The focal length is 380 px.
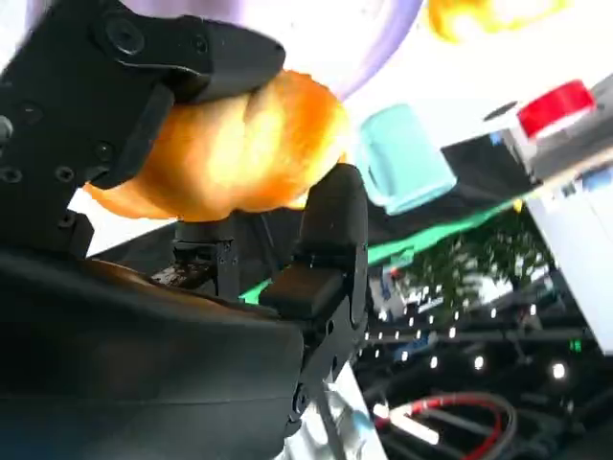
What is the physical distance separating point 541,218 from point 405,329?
294.6 cm

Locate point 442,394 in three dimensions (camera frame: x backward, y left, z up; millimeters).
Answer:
(-4499, -1645, -1941)

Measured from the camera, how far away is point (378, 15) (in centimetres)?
21.7

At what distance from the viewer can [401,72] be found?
318 millimetres

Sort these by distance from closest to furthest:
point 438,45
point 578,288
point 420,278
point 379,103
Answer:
point 438,45 → point 379,103 → point 578,288 → point 420,278

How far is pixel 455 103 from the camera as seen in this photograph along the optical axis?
44.1 centimetres

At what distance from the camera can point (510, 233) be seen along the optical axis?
379.3 cm

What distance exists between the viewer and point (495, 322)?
4.391 m

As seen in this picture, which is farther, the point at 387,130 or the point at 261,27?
the point at 387,130

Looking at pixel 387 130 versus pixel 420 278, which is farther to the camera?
pixel 420 278

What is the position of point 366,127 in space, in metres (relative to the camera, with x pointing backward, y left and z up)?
(-0.380, -0.061, 0.107)

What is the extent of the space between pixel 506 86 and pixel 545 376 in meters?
4.620

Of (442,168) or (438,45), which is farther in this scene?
(442,168)

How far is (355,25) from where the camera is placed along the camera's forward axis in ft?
0.735

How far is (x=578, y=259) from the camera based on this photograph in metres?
2.093

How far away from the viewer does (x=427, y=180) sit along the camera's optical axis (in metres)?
0.363

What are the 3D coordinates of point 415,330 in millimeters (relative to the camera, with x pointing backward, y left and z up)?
(-4778, -1384, -1231)

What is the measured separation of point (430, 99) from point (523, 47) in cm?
9.6

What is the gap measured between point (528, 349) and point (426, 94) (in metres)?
4.697

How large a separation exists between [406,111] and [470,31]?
14.6 cm

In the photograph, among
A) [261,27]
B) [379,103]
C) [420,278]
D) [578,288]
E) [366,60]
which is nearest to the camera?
[261,27]

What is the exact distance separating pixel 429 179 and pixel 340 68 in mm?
159

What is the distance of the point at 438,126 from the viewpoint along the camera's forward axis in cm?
50.1
